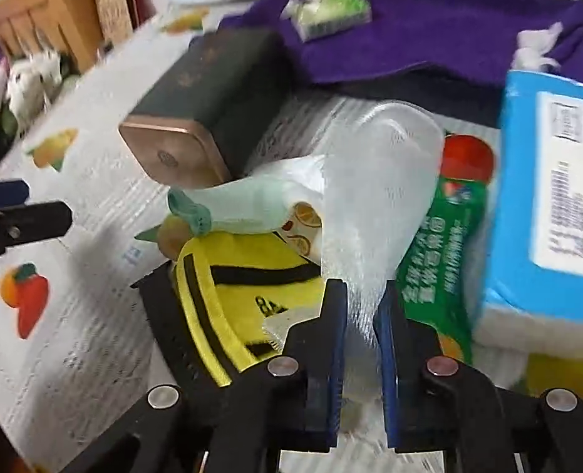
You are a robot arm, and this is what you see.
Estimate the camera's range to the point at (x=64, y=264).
Depth: 27.0 centimeters.
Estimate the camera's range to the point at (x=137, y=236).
Depth: 26.5 centimeters.
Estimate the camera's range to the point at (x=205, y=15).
Depth: 45.0 centimeters.
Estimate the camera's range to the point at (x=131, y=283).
Depth: 24.3 centimeters.
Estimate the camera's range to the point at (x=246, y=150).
Depth: 27.0 centimeters.
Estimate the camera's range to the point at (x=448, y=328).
Depth: 17.4 centimeters.
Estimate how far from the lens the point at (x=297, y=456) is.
The point at (x=297, y=456) sits about 16.7 centimeters away.
